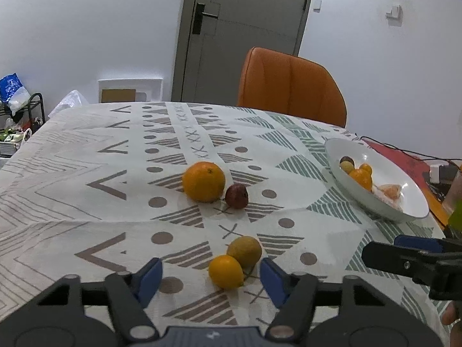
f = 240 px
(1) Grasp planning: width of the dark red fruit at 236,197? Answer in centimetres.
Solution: 2.3 centimetres.
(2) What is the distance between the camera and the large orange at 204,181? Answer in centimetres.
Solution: 22.0 centimetres.
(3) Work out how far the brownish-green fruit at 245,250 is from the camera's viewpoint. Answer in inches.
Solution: 6.9 inches.
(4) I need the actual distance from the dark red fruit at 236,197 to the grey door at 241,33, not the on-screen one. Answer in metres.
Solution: 1.598 metres.
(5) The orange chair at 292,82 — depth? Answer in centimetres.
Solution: 74.4 centimetres.
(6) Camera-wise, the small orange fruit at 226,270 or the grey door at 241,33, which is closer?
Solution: The small orange fruit.
